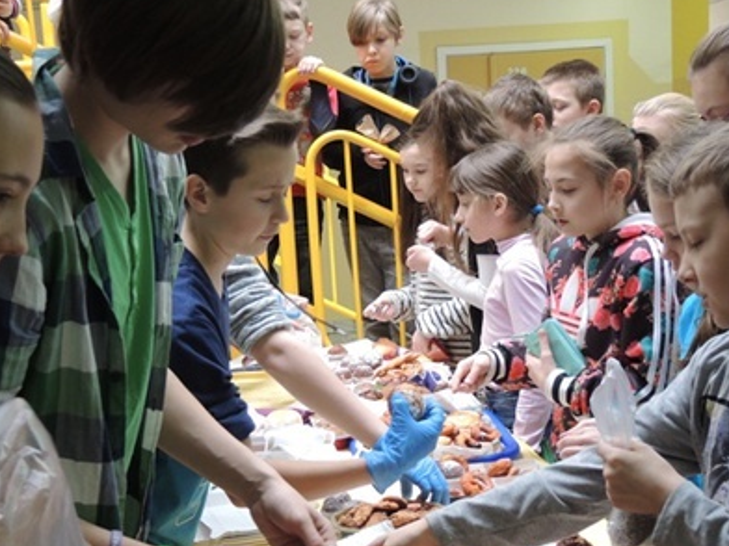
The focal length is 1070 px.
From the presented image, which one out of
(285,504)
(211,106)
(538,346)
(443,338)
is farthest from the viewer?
(443,338)

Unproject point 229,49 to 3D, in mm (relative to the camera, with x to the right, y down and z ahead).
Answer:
(-147, -243, 1173)

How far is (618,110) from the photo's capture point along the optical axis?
33.7 ft

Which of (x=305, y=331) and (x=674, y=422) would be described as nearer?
(x=674, y=422)

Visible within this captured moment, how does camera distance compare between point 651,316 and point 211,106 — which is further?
point 651,316

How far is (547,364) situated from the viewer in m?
2.73

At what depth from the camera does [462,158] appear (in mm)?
3948

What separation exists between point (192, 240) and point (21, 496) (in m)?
1.26

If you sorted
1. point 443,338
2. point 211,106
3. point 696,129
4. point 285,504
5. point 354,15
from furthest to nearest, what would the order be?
point 354,15, point 443,338, point 696,129, point 285,504, point 211,106

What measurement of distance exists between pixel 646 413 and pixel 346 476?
61 centimetres

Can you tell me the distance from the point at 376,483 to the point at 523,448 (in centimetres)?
67

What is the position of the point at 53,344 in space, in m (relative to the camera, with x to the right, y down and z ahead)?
(-0.36, 0.08, 1.22)

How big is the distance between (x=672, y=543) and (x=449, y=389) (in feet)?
6.40

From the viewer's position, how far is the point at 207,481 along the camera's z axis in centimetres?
185

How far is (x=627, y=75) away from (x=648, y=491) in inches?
371

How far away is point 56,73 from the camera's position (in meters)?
1.32

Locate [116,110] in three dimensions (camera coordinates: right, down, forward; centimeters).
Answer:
(-29, -19, 125)

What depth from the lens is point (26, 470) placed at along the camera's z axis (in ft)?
2.95

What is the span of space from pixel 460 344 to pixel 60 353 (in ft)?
9.75

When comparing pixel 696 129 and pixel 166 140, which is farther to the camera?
pixel 696 129

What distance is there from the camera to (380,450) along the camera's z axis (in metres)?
2.03

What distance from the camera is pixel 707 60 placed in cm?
253

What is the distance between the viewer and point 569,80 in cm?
485
